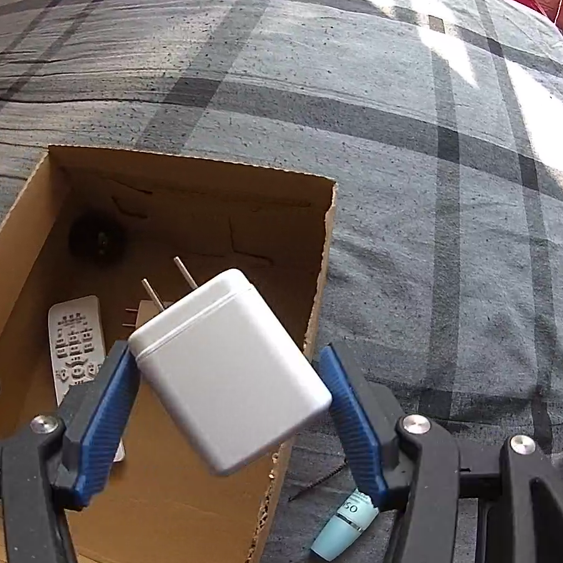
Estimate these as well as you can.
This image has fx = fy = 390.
**Question:** In the real world, how wide is the white plastic charger block seen at (219,358) (meters)? A rough figure will do.
**Answer:** 0.04 m.

**Question:** Please report the distance between the lens and the white plastic charger block seen at (219,358). I need it in meters. A rough figure will do.
**Answer:** 0.10 m.

**Question:** how far away is the white plastic charger block seen at (219,358) from the pale blue tube seen at (358,513)
I need it in meters. A rough figure will do.
**Answer:** 0.21 m.

